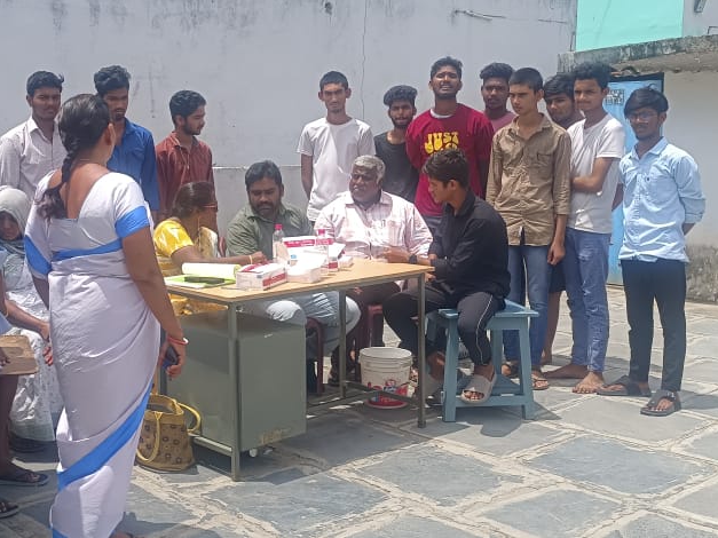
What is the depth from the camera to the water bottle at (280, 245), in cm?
491.0
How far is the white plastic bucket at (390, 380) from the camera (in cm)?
503.1
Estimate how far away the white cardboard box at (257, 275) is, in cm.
423.0
